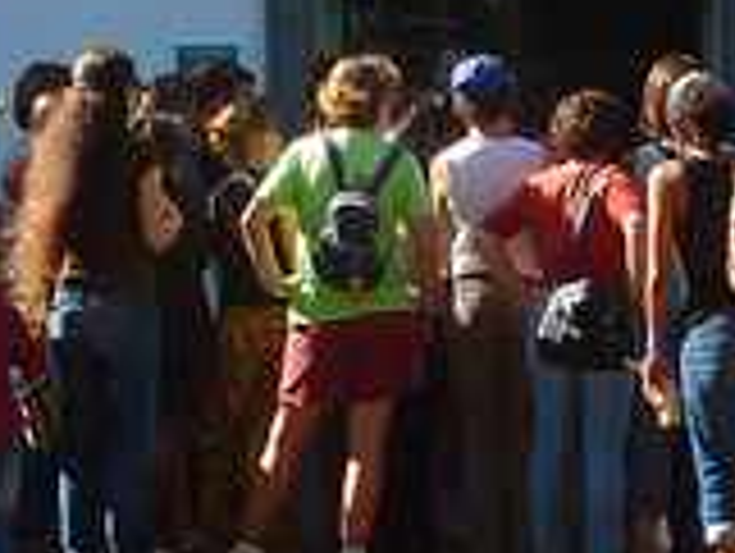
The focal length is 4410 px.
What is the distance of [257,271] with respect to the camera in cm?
1248

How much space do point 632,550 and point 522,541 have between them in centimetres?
46

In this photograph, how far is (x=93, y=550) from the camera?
12272 mm

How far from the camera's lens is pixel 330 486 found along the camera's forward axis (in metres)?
12.8

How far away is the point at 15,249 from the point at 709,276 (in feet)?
7.23

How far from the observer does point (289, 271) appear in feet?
39.5

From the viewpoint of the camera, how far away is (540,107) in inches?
734

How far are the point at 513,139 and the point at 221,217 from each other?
1.13 m

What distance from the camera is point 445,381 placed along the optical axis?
12637 millimetres

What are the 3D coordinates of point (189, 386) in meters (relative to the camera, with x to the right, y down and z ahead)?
(-0.51, 0.32, 12.87)

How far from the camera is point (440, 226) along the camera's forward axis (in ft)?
40.4

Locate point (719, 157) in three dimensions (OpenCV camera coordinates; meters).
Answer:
(0.90, -0.30, 11.24)

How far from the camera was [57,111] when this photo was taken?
477 inches

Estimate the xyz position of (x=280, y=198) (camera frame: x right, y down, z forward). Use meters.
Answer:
(-0.23, -0.21, 11.99)

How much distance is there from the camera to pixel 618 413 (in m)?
11.8
